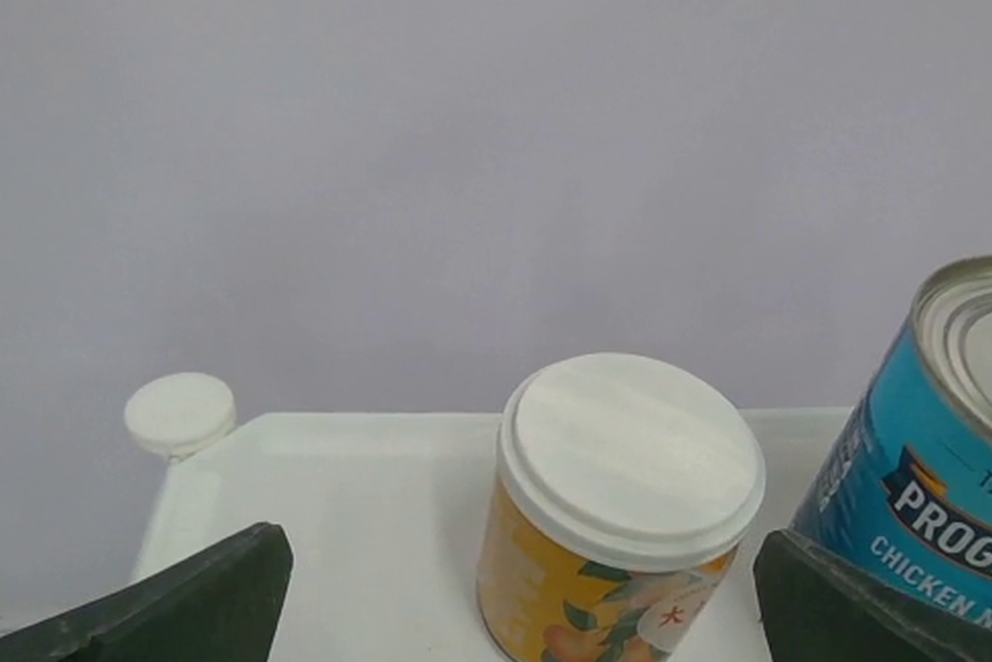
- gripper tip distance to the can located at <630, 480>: 4 cm
